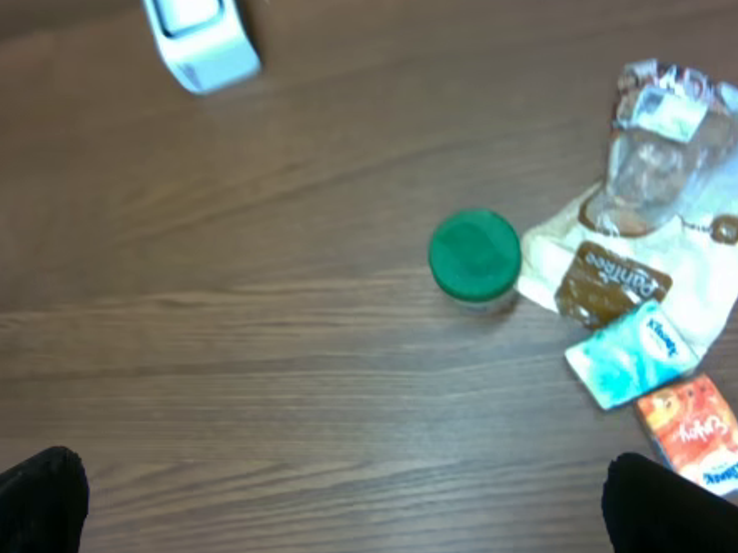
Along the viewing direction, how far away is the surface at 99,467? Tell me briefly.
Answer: Depth: 51.1 cm.
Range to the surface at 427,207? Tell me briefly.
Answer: Estimated at 49.1 cm.
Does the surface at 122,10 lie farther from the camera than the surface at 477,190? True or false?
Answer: True
